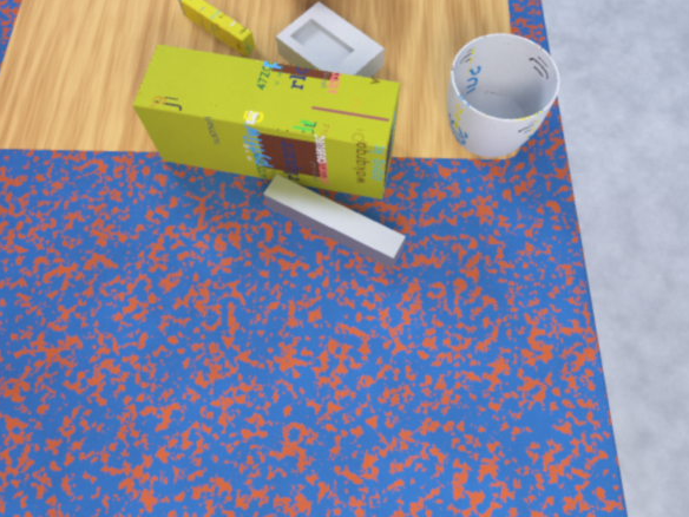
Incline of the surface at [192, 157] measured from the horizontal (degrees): 90
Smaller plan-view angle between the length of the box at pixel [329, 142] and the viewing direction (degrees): 76
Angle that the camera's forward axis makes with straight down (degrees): 21
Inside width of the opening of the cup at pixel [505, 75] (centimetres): 7
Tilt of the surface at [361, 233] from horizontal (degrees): 1
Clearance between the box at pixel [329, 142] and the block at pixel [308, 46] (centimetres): 3
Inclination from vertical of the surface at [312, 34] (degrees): 89
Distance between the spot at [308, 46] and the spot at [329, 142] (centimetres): 14
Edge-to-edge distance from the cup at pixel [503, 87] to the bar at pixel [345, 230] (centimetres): 9
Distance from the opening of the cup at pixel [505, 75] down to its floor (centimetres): 6
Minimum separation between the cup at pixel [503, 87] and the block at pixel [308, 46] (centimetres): 7
